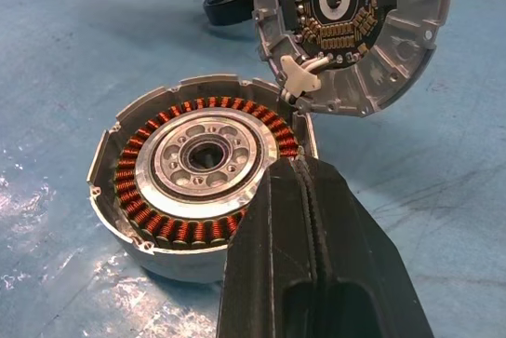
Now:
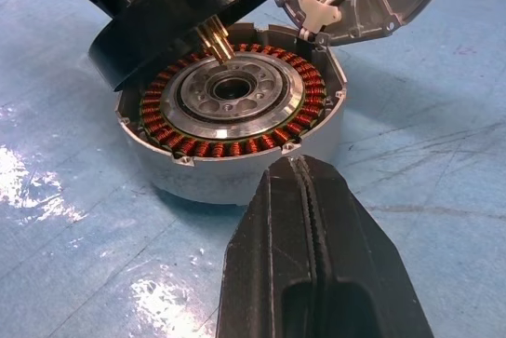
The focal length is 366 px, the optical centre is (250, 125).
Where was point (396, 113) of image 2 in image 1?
[376, 165]
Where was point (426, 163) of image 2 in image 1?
[407, 223]
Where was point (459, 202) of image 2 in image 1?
[439, 267]
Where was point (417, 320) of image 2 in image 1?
on the gripper
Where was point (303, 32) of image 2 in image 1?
[285, 93]
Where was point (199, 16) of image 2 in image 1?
moved
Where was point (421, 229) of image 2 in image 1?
hidden
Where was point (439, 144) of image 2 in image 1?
[418, 201]
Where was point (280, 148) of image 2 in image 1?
hidden
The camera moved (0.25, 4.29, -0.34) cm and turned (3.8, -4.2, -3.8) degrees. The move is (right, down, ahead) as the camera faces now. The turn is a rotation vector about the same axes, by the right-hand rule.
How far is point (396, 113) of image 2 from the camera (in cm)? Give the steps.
In image 1: (376, 165)
Lens distortion: small
Corrected for the turn = (376, 165) rotated by (-3.8, 4.2, 3.8) degrees = (404, 201)
Parallax in y = 201 - 113 = 88 px
Pixels from centre = 201 - 125 = 76 px
Depth = (focal length * move down - pixels from centre * move ahead) / parallax = (366 * 4.29 - 76 * (-0.34)) / 88 = (1570.14 - (-25.84)) / 88 = 1595.98 / 88 = 18.1 cm
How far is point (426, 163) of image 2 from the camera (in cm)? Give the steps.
In image 1: (407, 223)
Lens distortion: small
Corrected for the turn = (407, 223) rotated by (-3.8, 4.2, 3.8) degrees = (436, 265)
Parallax in y = 265 - 163 = 102 px
Pixels from centre = 265 - 125 = 140 px
Depth = (focal length * move down - pixels from centre * move ahead) / parallax = (366 * 4.29 - 140 * (-0.34)) / 102 = (1570.14 - (-47.6)) / 102 = 1617.74 / 102 = 15.9 cm
